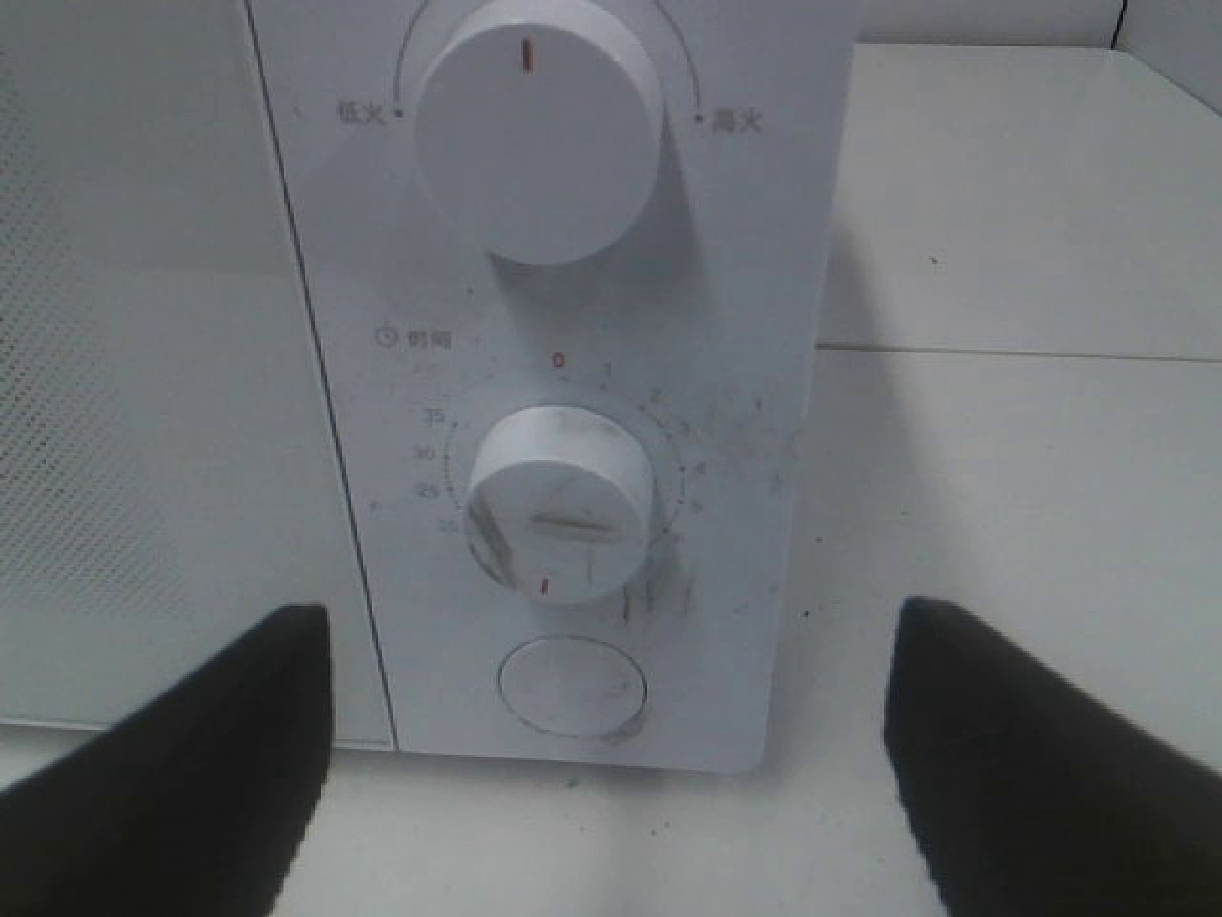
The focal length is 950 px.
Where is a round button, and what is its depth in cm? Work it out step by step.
Pixel: (569, 690)
Opposite edges: (501, 673), (644, 702)
Span in the image = √((644 - 501)² + (702 - 673)²) = 146 px
Actual span ≈ 3.5 cm
Depth = focal length · actual span / span in the image = 950 · 3.5 / 146 = 22.8 cm
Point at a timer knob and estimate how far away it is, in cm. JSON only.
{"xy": [564, 501], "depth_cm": 17.5}
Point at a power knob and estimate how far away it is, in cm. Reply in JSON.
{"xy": [539, 125], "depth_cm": 13.7}
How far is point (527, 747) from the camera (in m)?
0.242
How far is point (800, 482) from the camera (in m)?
0.370
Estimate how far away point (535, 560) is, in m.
0.183
